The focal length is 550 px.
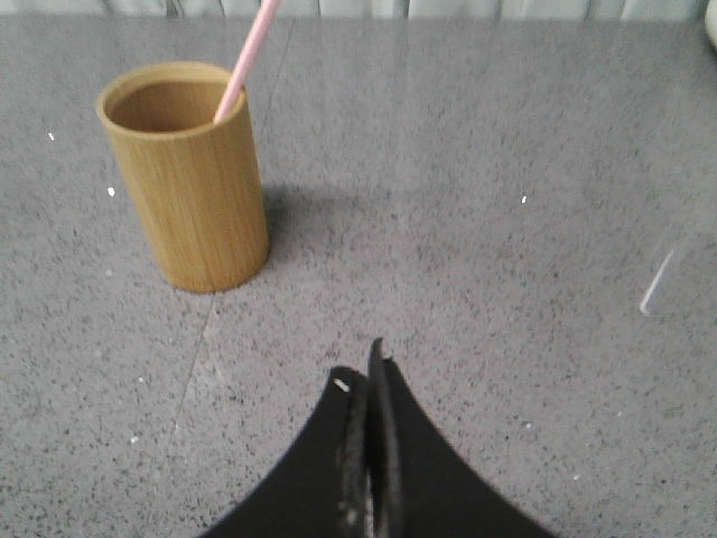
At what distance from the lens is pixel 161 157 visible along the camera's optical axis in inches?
11.64

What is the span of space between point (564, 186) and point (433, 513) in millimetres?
434

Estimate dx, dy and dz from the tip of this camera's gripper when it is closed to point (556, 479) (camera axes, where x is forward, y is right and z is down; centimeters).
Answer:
(17.8, 10.4, 8.6)

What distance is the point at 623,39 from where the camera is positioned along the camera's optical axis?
635mm

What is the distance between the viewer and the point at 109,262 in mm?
404

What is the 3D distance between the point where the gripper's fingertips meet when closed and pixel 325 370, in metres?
0.228

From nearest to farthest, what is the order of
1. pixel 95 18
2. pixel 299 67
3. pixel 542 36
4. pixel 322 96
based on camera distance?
pixel 322 96 → pixel 299 67 → pixel 542 36 → pixel 95 18

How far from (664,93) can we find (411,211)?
1.033 ft

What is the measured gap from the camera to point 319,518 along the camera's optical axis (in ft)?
0.211

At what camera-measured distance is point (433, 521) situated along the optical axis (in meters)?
0.063

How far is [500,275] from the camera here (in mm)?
392

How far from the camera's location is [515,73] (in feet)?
1.917

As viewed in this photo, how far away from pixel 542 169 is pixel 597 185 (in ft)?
0.149

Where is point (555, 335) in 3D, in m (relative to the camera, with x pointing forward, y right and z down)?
(0.357, 0.129, 0.051)

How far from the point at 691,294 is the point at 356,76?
14.72 inches

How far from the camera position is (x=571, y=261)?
1.312ft

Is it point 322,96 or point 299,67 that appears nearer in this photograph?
point 322,96

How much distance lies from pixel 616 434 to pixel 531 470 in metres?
0.055

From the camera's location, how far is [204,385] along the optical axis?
0.334 m

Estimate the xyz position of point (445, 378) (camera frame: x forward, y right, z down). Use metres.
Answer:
(0.336, 0.055, 0.074)

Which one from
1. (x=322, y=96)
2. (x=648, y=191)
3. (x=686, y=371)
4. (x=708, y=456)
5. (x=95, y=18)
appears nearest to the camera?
(x=708, y=456)

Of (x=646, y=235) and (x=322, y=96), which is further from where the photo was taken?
(x=322, y=96)

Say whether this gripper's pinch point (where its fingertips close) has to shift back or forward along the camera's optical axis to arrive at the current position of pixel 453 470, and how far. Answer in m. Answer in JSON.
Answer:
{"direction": "back", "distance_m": 0.042}

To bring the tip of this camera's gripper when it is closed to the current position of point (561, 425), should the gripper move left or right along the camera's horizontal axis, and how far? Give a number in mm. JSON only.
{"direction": "right", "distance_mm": 114}

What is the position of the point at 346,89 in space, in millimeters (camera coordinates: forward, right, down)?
(568, -9, -171)

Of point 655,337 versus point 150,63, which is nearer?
point 655,337

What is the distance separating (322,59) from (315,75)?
0.034 m
